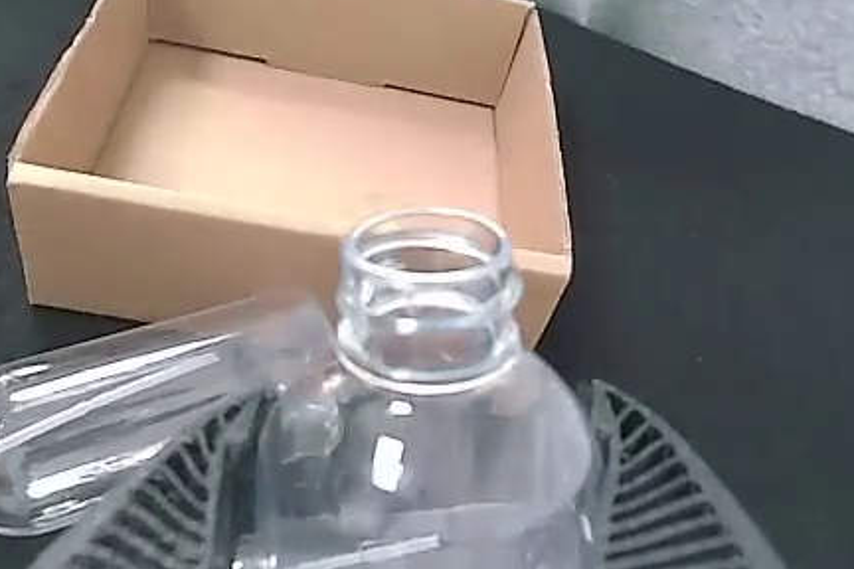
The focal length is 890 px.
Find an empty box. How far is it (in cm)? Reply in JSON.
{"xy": [305, 131], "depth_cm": 33.6}
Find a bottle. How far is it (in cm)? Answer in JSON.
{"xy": [431, 449], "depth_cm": 10.4}
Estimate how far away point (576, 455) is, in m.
0.11
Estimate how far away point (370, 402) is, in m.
0.11
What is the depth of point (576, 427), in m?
0.11
